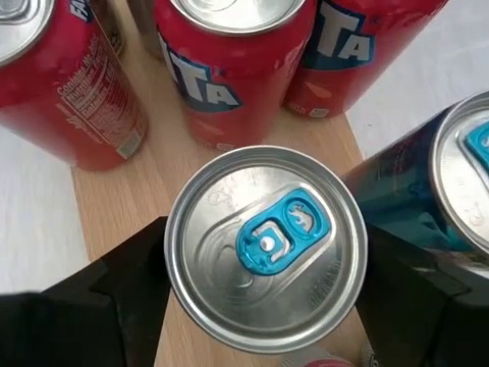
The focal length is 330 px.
Compared with the jaws, the blue-tab can @ column 450, row 190 is off to the right.
The gripper-frame move from the fingertips to the red can @ column 365, row 29 is 4.6cm right, 6.8cm up and 5.1cm forward.
